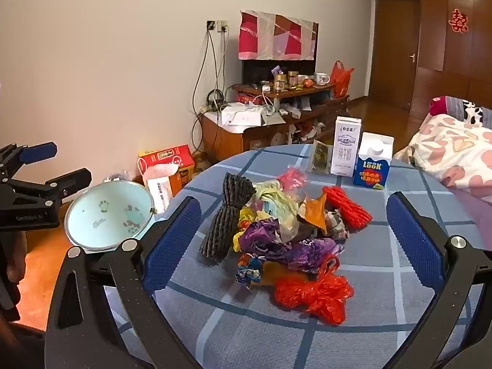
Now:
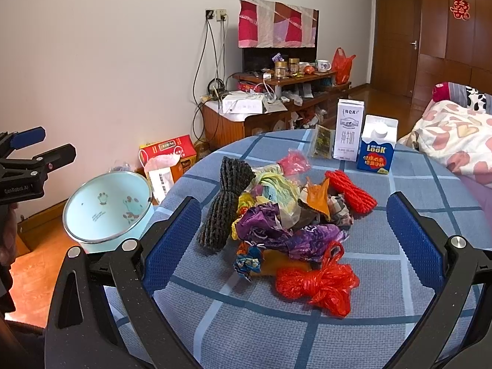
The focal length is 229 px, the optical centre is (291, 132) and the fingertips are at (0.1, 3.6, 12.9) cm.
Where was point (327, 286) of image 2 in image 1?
[324, 295]
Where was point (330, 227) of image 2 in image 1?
[327, 240]
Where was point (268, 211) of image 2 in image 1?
[269, 226]
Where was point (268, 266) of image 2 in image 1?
[267, 277]
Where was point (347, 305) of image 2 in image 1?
[342, 314]
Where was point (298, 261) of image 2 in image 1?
[296, 272]
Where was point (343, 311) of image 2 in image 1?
[338, 319]
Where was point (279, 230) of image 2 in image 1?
[278, 244]
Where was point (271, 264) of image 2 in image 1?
[271, 275]
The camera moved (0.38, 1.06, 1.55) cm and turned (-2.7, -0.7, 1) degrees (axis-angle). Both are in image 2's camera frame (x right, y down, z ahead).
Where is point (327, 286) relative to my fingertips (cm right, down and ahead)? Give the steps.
In image 1: (324, 295)
Lens distortion: too large to triangulate
Estimated depth ~ 19.4 cm
Right of the camera ~ 3.8 cm
Down from the camera ~ 15.8 cm
Offset = (right, down, depth) - fingertips = (3.8, 15.8, 19.4) - (0.1, 3.6, 12.9) = (3.7, 12.2, 6.5) cm
Between the fingers? no
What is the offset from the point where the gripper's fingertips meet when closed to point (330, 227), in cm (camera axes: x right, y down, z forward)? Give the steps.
In image 1: (327, 240)
Lens distortion: too large to triangulate
Estimated depth ~ 27.0 cm
Right of the camera ~ 5.0 cm
Down from the camera ~ 12.1 cm
Offset = (right, down, depth) - fingertips = (5.0, 12.1, 27.0) - (0.1, 3.6, 12.9) = (4.9, 8.5, 14.1) cm
Between the fingers? no
